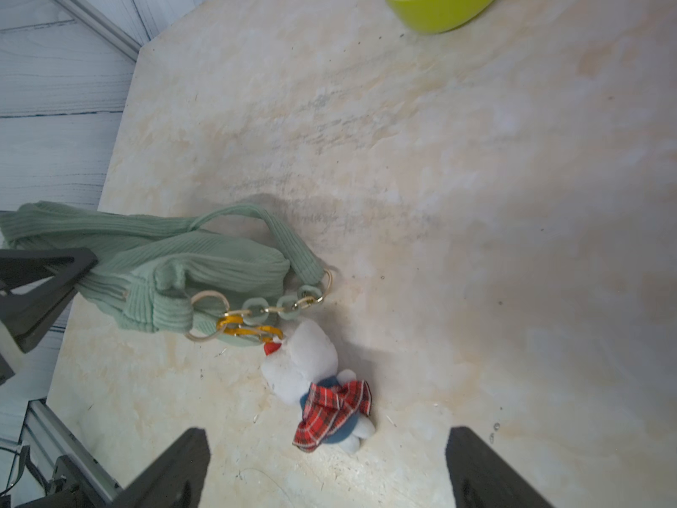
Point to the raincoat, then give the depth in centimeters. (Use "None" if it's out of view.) None
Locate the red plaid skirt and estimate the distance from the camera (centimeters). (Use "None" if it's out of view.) (333, 413), 19 cm
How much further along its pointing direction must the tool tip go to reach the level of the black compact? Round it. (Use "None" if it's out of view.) None
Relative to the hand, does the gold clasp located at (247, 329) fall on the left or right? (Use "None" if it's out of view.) Left.
